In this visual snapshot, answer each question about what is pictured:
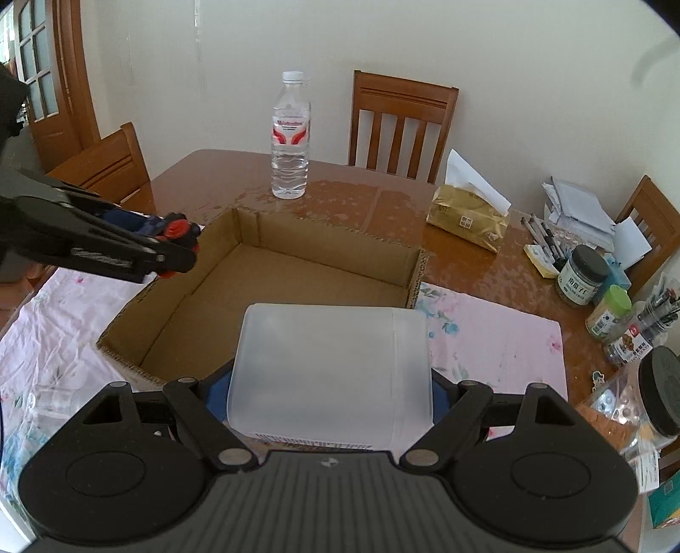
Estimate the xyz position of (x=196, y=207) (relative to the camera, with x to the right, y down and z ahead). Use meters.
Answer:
(-0.236, -0.149, 0.513)

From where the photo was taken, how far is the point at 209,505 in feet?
0.134

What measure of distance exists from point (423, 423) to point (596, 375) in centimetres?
39.5

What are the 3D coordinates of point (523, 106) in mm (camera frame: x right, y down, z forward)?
(729, -696, 875)

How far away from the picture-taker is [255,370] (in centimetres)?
11.5

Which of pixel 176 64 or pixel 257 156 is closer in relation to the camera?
pixel 257 156

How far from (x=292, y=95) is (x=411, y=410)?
0.463 metres

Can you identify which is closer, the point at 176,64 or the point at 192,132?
the point at 176,64

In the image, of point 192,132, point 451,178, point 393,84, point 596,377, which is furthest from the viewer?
point 192,132

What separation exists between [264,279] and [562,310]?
17.20 inches

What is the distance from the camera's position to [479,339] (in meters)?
0.348

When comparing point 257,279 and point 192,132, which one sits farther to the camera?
point 192,132

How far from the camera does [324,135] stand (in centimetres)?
121.7

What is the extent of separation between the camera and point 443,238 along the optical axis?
48.2cm

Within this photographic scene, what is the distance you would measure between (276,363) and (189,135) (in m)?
1.656

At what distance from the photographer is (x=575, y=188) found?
3.110ft

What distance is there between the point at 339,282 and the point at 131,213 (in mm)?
251

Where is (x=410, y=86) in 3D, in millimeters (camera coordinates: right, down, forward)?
(291, -741, 939)

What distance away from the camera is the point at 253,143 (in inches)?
52.40

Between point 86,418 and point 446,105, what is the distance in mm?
1229

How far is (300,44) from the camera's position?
0.948 metres

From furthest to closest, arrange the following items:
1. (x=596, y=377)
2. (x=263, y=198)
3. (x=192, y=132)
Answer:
(x=192, y=132), (x=263, y=198), (x=596, y=377)

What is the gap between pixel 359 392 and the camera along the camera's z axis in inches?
4.28
